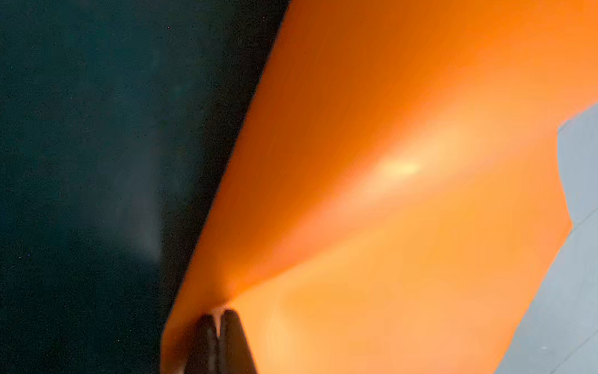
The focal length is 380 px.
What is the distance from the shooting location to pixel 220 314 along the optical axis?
0.093 metres

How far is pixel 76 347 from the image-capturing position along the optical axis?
2.56 inches

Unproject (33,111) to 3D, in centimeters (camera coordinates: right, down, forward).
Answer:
(-3.5, -0.9, 4.4)

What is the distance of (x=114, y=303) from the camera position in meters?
0.068

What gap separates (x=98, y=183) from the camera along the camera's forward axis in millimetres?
56

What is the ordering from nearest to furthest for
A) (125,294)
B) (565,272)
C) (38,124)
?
(38,124) < (125,294) < (565,272)

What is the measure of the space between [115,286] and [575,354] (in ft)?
2.471

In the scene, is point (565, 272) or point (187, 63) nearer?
point (187, 63)

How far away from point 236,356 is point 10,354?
0.041 metres

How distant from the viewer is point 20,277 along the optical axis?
5.1 cm

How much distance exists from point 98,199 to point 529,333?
2.487ft

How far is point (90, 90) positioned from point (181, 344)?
61 millimetres

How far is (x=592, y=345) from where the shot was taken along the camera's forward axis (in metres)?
0.664

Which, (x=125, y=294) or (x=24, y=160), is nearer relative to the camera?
(x=24, y=160)

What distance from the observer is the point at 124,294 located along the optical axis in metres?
0.070

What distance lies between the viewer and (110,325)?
7.0 centimetres

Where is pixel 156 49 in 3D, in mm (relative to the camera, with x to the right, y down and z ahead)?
(-23, -21, 55)

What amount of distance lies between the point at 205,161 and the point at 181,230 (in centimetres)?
1.4

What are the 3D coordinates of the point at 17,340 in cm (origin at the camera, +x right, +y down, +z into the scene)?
(-4.4, 2.3, 5.5)

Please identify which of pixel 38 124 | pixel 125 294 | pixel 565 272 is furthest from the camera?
pixel 565 272

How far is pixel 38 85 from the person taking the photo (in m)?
0.043

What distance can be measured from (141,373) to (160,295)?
0.017 meters
